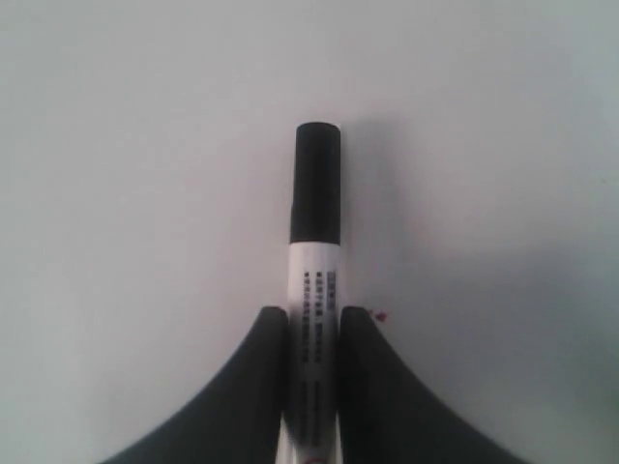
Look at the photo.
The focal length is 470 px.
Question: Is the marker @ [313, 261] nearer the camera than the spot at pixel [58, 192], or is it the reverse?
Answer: The marker @ [313, 261].

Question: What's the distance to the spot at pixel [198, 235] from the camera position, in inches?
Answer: About 5.9 inches.

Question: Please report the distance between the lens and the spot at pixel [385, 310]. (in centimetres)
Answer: About 14.8 centimetres.

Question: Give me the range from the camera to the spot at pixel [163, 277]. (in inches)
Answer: About 5.8 inches.

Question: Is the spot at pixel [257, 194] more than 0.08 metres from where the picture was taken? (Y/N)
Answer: Y.

